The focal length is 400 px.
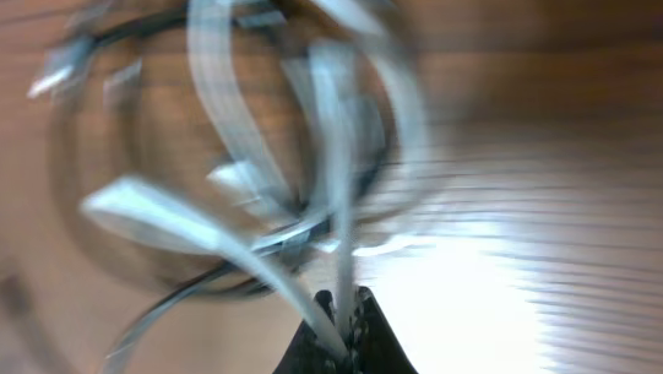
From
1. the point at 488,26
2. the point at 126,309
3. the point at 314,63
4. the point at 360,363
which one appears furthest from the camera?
the point at 126,309

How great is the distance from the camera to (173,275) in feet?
0.70

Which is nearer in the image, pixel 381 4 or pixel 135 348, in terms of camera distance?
pixel 381 4

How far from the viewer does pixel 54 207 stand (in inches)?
9.87

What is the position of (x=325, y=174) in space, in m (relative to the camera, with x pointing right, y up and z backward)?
(-0.002, 0.005, -0.152)

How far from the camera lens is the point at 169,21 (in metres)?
0.17

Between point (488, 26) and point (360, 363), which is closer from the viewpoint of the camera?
point (360, 363)

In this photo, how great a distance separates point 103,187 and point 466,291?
19.6 centimetres

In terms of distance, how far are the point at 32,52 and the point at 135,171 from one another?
9.1 centimetres

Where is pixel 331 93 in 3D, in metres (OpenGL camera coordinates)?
(0.000, 0.033, -0.142)

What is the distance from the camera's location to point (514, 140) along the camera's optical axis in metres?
0.12

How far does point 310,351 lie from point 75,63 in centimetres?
20.7

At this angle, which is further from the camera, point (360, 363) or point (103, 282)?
point (103, 282)

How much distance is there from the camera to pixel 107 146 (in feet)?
0.69

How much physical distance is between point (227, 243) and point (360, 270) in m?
0.07

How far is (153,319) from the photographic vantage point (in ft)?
0.77

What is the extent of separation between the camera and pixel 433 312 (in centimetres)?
14.8

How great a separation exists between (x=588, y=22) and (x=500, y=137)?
3.7 centimetres

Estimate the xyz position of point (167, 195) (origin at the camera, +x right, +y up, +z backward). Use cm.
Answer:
(-8.1, -0.4, -19.8)

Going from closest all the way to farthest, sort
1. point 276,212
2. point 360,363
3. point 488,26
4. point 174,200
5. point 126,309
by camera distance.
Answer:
point 360,363, point 488,26, point 276,212, point 174,200, point 126,309

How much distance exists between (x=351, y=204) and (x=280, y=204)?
33 mm

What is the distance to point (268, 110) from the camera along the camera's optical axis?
0.512ft

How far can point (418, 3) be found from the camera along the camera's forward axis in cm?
12.1
